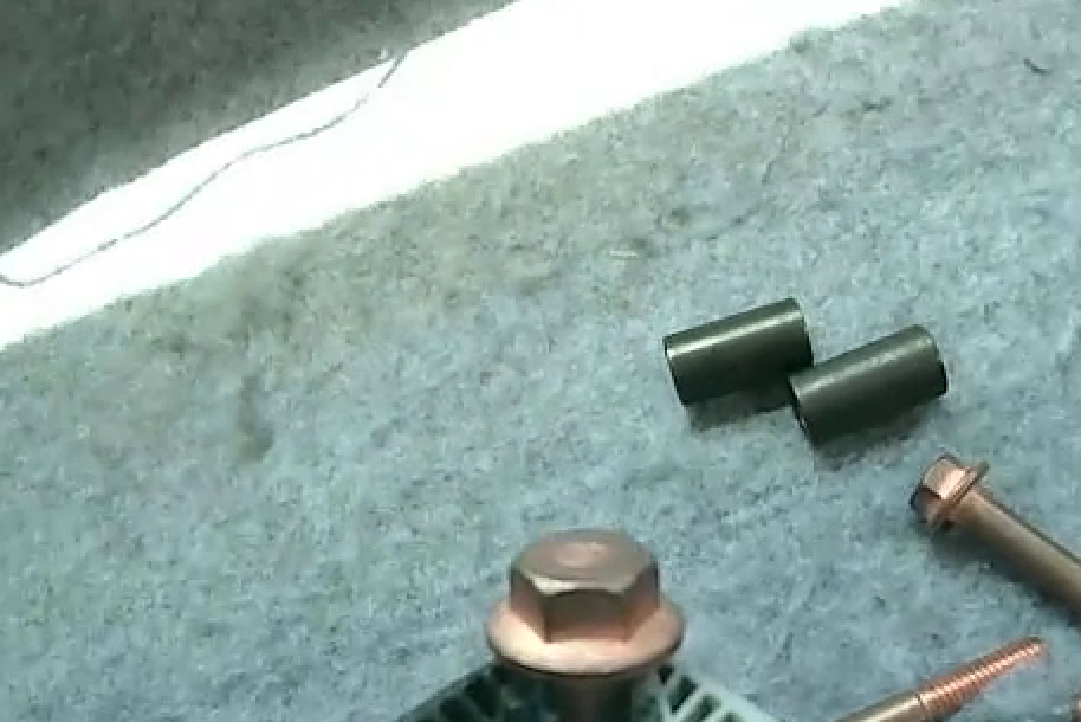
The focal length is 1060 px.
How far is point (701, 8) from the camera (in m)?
0.313
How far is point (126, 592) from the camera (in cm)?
29.3
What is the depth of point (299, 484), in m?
0.292
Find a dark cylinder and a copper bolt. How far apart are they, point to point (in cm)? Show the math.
Dark cylinder: pixel (890, 375), depth: about 24.7 cm
Copper bolt: pixel (949, 498), depth: about 23.3 cm
Difference in the image plane: about 3.0 cm
Depth difference = 24.7 - 23.3 = 1.4 cm
Total distance = sqrt(difference in the image plane^2 + depth difference^2) = sqrt(3.0^2 + 1.4^2) = 3.3 cm
